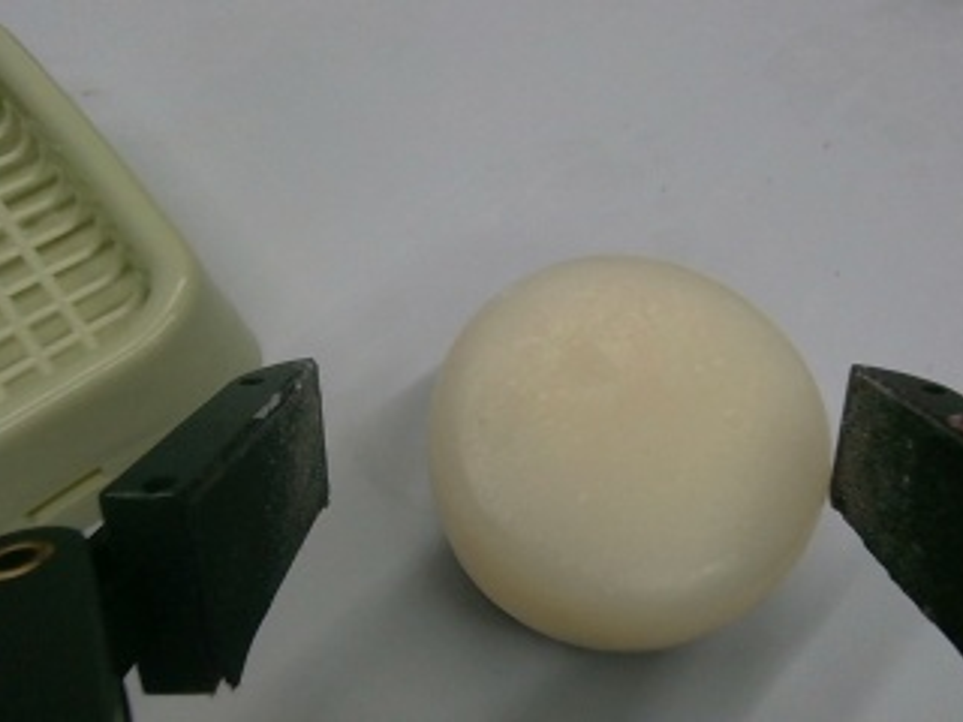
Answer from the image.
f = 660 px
Query: What's the depth to the round cream soap bar at column 633, row 428?
a. 10.0 cm
b. 19.5 cm
Result: a.
Query: 4 cm of clearance, enough for the round cream soap bar at column 633, row 428?
a. Yes
b. No
Result: b.
